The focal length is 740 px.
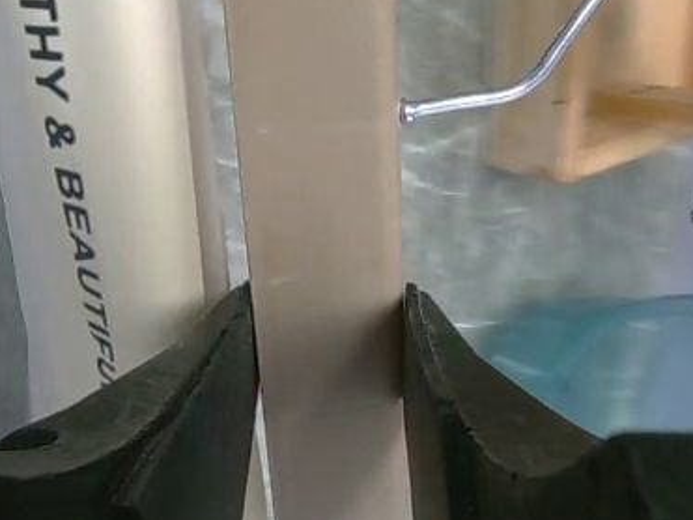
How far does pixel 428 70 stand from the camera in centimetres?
37.0

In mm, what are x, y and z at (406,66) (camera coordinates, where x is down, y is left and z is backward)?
(-96, -30, -359)

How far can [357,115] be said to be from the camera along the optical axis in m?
0.121

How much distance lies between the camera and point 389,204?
0.419 ft

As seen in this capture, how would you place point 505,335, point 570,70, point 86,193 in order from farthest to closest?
point 505,335 > point 570,70 > point 86,193

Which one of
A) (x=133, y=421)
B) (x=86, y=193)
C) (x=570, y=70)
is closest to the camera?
(x=133, y=421)

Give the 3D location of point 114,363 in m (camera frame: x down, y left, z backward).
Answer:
(0.020, 0.045, -0.144)

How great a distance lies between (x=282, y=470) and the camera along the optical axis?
0.075 m

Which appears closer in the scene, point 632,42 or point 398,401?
point 398,401

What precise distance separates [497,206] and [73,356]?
1.091 feet

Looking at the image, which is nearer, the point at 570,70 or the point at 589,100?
the point at 570,70

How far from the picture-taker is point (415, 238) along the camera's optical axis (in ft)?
1.320

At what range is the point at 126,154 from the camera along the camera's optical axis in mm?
124

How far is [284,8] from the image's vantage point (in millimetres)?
113

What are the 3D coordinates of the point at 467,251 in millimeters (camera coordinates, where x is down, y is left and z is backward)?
(-5, -72, -436)

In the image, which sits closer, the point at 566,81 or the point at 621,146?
the point at 566,81

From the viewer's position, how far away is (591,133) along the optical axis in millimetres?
420

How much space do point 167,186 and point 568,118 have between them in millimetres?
288

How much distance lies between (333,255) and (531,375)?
42.2 cm

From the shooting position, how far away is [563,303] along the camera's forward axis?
522 millimetres

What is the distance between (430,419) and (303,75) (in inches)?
2.38

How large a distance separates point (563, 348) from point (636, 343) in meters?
0.118

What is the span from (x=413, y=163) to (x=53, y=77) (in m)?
0.278
